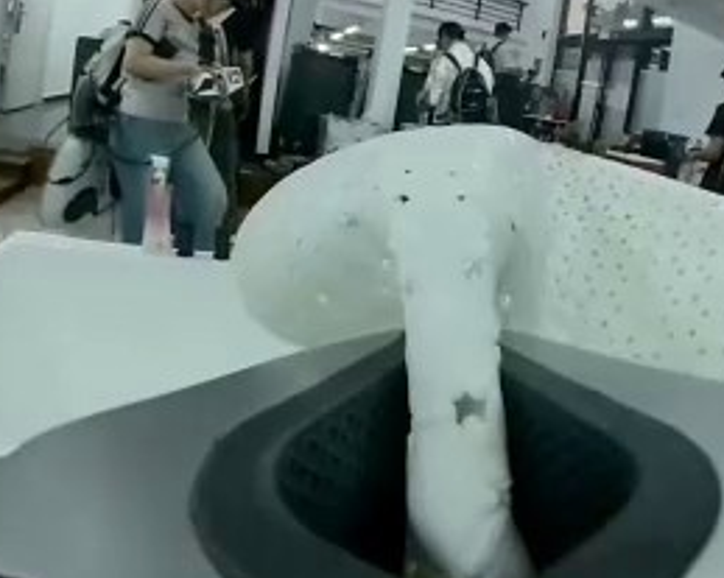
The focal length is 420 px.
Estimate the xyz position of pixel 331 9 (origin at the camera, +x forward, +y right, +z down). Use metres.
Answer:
(3.964, -0.454, -3.009)

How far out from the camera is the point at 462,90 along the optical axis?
2.565m

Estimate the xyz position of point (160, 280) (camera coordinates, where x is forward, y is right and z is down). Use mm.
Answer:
(1042, -488, 0)

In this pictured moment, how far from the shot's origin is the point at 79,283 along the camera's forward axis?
0.952 metres

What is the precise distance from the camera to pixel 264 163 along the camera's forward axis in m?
3.259

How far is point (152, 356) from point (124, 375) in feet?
0.235

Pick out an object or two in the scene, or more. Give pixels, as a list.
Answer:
- mat (459, 442)

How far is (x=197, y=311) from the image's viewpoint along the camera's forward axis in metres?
0.965

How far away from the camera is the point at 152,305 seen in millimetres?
946

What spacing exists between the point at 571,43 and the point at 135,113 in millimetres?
4454

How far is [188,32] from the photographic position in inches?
53.15

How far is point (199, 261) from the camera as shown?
116.8 centimetres

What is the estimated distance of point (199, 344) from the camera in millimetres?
860

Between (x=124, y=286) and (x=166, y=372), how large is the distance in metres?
0.333
